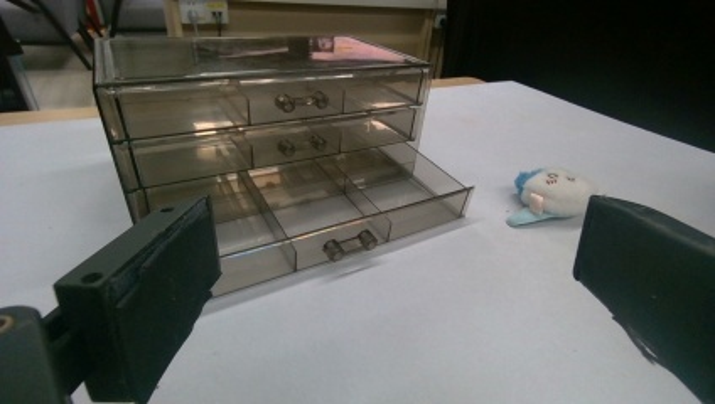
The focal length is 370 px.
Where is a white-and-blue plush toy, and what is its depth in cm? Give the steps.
Pixel: (555, 191)
Edge pixels: (521, 199), (596, 185)
Span in pixels = √((596 − 521)² + (199 − 185)²) = 76 px
True span ≈ 6.5 cm
Distance from the camera = focal length × true span / span in pixels = 370 × 6.5 / 76 = 31.6 cm
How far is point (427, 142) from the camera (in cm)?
42.5
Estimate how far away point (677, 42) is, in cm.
73.5
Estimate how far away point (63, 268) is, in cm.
22.6
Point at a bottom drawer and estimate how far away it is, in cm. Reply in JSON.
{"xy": [306, 212], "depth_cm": 28.3}
